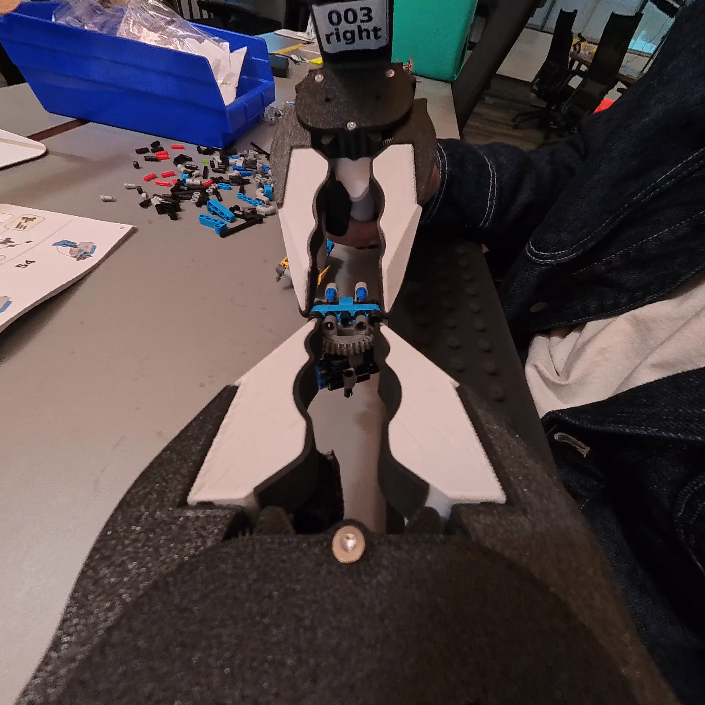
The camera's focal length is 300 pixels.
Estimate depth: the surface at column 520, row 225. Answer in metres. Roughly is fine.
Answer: 0.32 m
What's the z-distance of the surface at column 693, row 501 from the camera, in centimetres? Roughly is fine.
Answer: 14 cm
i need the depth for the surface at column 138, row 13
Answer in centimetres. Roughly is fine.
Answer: 41 cm
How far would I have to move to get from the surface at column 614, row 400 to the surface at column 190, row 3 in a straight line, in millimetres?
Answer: 4713 mm
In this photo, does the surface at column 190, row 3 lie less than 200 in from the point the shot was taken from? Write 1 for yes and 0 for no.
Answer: 1
